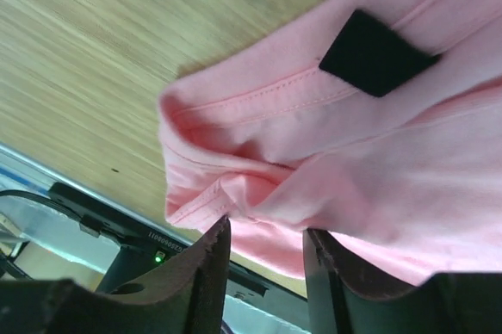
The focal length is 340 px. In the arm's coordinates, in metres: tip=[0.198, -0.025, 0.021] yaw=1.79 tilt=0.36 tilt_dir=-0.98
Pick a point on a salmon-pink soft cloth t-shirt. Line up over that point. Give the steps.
Salmon-pink soft cloth t-shirt: at (427, 176)
Where the gripper would land: (270, 222)
Error right in the picture ≈ 0.050 m
Error up in the picture ≈ 0.049 m
Picture right, in the arm's axes = (cos(yaw), sin(yaw)) = (cos(1.79), sin(1.79)) = (-0.217, 0.976)
Picture up, in the arm's axes = (-sin(yaw), cos(yaw)) = (-0.976, -0.217)
Move = error right * picture right + error up * picture up = 0.050 * (-0.217, 0.976) + 0.049 * (-0.976, -0.217) = (-0.059, 0.038) m
Goal = tip + move = (0.198, -0.025) + (-0.059, 0.038) = (0.139, 0.013) m
Distance to move = sqrt((-0.059)^2 + 0.038^2) = 0.070 m
Lined up already (within 0.02 m)? 0.070 >= 0.02, so no
